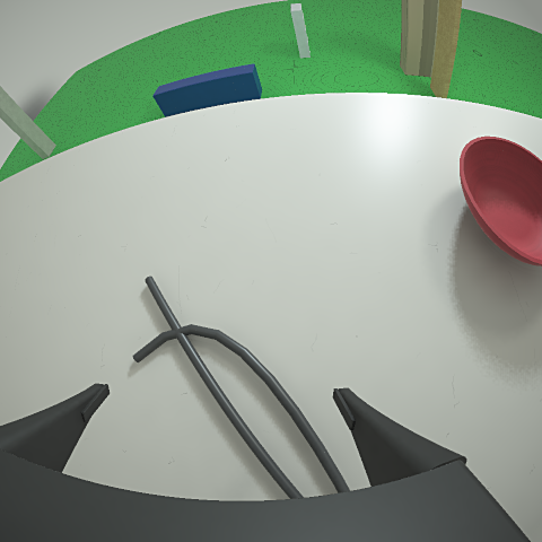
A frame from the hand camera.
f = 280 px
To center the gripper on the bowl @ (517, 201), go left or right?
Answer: right
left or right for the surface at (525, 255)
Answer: right
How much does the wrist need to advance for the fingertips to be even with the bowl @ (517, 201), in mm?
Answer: 54 mm
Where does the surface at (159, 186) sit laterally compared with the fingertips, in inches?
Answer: 2.7 in to the left
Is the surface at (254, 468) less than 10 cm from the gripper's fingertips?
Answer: yes
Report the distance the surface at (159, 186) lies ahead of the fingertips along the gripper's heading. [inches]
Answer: 6.4 in
